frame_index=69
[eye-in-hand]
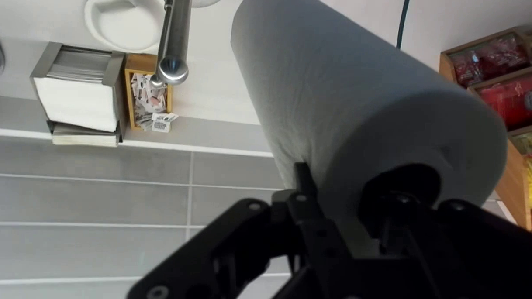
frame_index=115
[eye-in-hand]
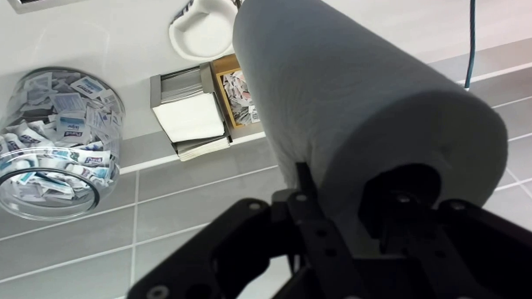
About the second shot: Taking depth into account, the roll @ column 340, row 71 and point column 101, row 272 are 684 millimetres apart.
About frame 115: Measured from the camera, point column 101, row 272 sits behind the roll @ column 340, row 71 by 504 millimetres.
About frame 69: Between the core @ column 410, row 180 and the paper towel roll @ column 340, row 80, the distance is 53 millimetres.
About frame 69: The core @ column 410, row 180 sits 137 millimetres from the camera.
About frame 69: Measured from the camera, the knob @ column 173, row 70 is 342 millimetres away.
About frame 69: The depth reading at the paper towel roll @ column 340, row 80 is 142 millimetres.
